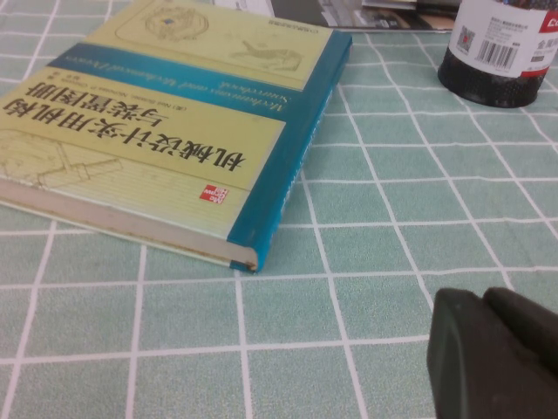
Please compute the straight-line distance between the spot at pixel 551,205 and the spot at pixel 408,128. (Unit: mm)

112

Would the spot at pixel 546,334 be farther from the viewpoint than the spot at pixel 474,127? Return a boolean.

false

Guess how far the spot at pixel 551,205 is from the lens. (Unit: mm)

341

How far does the spot at pixel 507,21 lie from the point of view of this shot? (Unit: mm)

389

If you measured straight from the spot at pixel 144,289 to the spot at pixel 474,127 with a ruler, what would you get? (Unit: mm)

279

Along the viewing direction, how far away is the spot at pixel 144,289? (Unit: mm)

267

Camera distance of the spot at pixel 408,128? (Unit: mm)

399

How far is the spot at pixel 135,211 from me, looking through this camera? (Unit: mm)

277

